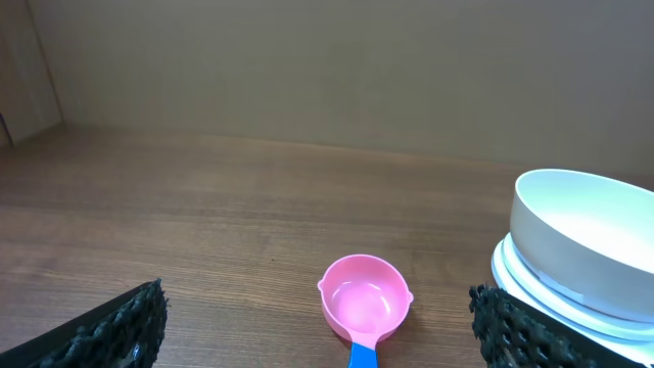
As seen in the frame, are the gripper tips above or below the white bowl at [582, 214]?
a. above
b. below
b.
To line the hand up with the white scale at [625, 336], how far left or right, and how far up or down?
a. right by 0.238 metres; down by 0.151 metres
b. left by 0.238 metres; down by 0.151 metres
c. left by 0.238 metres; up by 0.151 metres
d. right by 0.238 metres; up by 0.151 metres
a.
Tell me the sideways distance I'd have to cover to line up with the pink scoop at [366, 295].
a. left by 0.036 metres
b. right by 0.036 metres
b.
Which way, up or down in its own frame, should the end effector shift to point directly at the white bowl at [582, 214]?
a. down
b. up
a.
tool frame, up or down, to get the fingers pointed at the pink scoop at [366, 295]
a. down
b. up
a.
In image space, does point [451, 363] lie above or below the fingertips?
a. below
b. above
a.
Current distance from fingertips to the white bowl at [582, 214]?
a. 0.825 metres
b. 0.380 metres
b.
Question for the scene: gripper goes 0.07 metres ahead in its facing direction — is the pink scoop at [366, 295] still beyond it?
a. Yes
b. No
a.
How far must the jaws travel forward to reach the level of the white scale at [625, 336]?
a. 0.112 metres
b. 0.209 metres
a.
